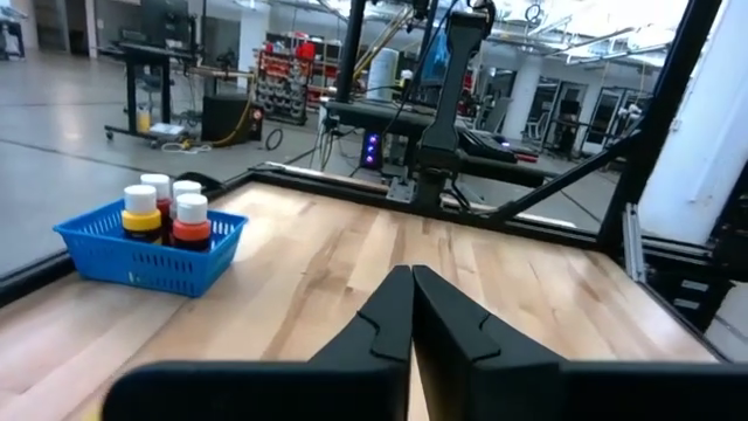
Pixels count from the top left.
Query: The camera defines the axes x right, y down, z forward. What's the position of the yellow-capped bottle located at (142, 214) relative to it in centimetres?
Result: (-22.9, 0.0, 36.6)
